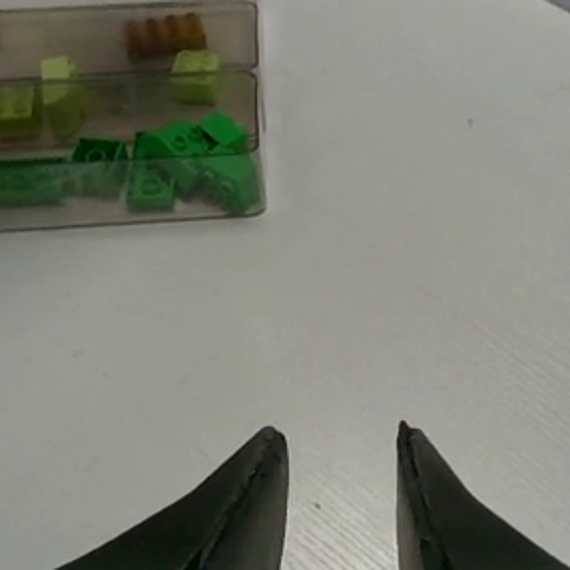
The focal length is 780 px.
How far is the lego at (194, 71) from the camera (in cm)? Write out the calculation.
Physical span ~ 4.1 cm
Edge pixels: (194, 50), (194, 102)
Apparent span = 102 - 50 = 52 px
Depth = focal length * physical span / apparent span = 780 * 4.1 / 52 = 61.5 cm
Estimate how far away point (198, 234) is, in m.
0.531
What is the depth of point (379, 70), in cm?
62.2
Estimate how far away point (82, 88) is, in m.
0.579
